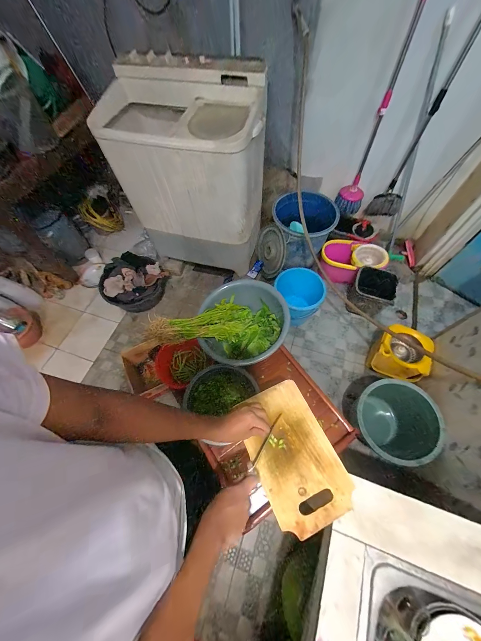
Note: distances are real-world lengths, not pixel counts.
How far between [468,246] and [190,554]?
6.558 feet

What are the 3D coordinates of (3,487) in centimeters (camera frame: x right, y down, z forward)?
(-18.0, 12.8, 17.6)

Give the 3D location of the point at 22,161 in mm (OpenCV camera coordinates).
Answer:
(-1253, -918, 1392)

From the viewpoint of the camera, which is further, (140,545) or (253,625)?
(253,625)

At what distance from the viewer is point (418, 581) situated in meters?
0.486

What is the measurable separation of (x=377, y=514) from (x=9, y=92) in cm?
198.3

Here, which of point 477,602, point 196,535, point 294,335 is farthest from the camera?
point 294,335

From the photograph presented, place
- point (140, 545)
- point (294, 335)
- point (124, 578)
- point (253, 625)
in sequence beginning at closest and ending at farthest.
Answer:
point (124, 578)
point (140, 545)
point (253, 625)
point (294, 335)

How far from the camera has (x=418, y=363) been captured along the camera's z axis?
1.136 meters

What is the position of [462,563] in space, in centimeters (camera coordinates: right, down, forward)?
(49.6, 54.2, 48.2)

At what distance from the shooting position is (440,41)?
1064mm

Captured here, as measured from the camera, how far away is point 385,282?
1.408 meters

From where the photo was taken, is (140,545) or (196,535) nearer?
(140,545)

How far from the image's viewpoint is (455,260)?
1.501m

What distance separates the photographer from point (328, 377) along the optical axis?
1.407 meters

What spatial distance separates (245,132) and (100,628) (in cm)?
137.4

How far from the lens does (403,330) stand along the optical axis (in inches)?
46.87

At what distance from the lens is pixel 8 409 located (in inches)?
8.64

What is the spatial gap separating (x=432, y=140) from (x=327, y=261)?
0.823 meters

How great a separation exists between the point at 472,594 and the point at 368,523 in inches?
8.57

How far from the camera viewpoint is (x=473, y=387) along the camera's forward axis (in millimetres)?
882

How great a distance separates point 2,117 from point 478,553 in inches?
88.55

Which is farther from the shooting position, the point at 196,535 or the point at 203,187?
the point at 203,187
